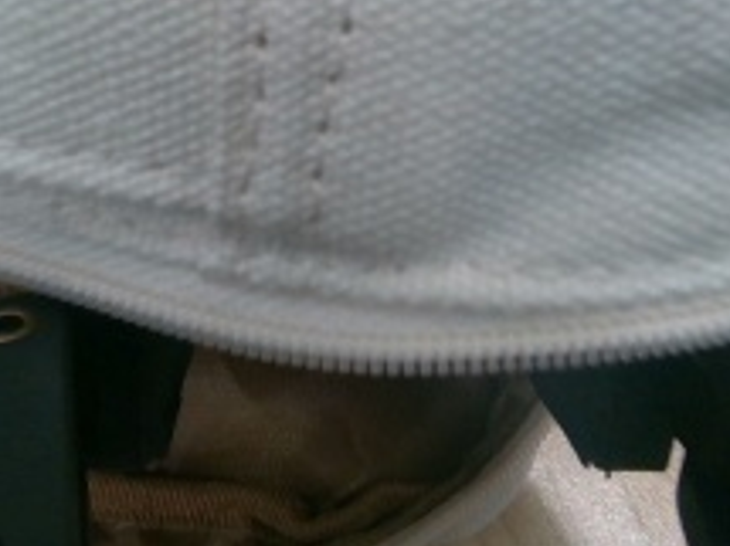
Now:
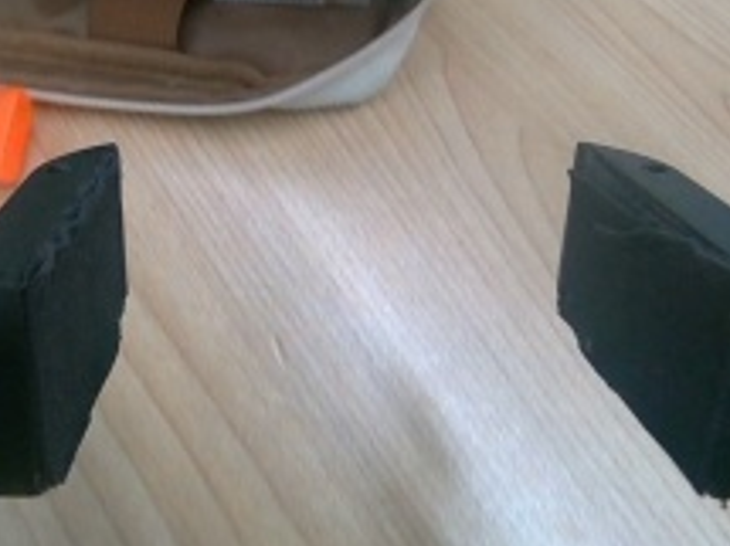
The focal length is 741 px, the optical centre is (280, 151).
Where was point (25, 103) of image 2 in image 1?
out of view
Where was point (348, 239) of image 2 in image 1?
out of view
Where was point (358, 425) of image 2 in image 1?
out of view
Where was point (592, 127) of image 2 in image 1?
out of view
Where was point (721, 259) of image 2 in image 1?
on the gripper
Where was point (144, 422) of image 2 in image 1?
out of view
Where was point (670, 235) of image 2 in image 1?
on the gripper
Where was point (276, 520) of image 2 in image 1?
out of view
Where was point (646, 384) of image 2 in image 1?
on the gripper
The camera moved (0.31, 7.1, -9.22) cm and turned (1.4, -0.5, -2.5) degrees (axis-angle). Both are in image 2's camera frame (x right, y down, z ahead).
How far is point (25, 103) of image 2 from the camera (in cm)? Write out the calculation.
Same point in image 1: out of view, so can't triangulate
Depth by eye ≈ 18.5 cm
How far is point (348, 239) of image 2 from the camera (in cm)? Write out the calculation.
Same point in image 1: out of view, so can't triangulate
Depth by eye ≈ 17.8 cm
